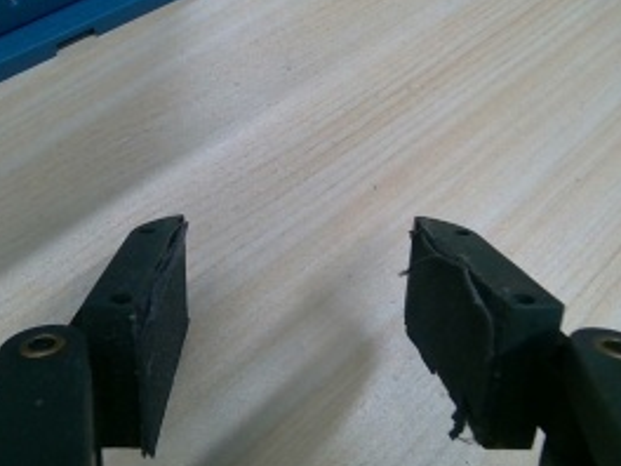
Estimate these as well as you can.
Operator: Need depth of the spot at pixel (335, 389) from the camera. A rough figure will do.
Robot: About 11 cm.
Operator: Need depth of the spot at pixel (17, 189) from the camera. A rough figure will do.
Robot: About 11 cm.
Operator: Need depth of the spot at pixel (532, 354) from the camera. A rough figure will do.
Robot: About 7 cm.
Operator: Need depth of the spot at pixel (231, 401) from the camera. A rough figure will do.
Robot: About 11 cm.
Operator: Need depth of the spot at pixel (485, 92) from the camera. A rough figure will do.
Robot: About 16 cm.
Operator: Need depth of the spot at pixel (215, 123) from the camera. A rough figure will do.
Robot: About 13 cm.
